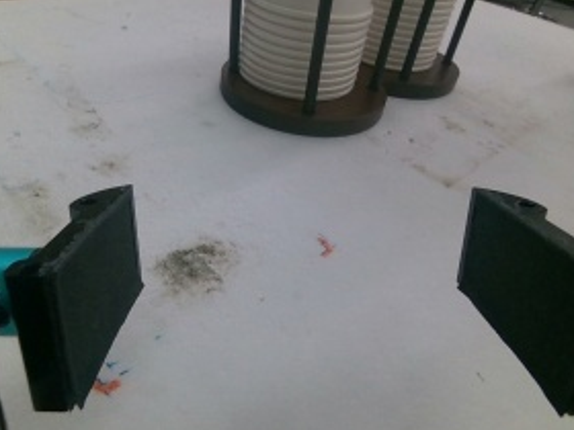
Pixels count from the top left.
Seen from the camera, pixel <300, 80> lies at a depth of 25.8 centimeters.
From where the picture was taken, the holder located at <308, 107> is about 25.0 centimeters away.
Between the holder located at <308, 107> and pixel <329, 70>, the distance is 2.6 centimeters.
The vector from pixel <472, 322> to pixel <417, 50> has a length of 20.3 centimeters.
